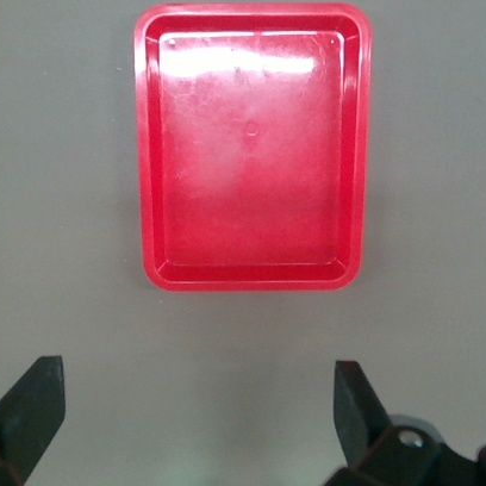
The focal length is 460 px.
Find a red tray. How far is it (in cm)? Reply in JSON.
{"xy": [255, 147], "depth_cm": 56.3}
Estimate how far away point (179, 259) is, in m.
0.589
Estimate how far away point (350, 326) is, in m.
0.610
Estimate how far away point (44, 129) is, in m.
0.558
